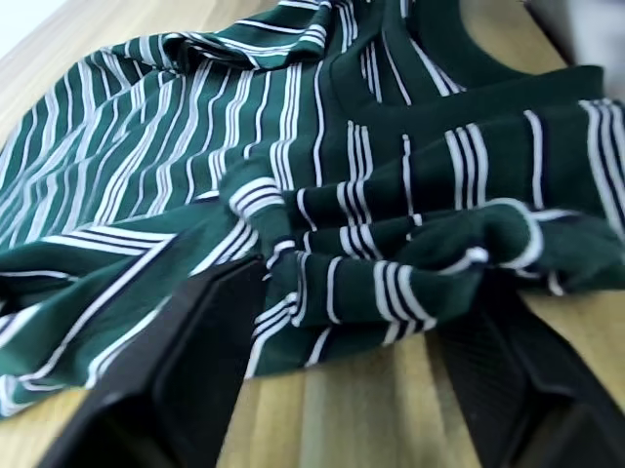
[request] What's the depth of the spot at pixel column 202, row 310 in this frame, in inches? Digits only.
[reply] 2.4
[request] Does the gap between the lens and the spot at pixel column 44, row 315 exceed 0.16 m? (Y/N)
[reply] N.
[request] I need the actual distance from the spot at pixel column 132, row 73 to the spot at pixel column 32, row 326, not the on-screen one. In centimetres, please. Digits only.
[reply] 25.0
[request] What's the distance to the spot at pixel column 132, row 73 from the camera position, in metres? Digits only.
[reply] 0.266
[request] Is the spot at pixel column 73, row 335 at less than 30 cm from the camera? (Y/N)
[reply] Y.
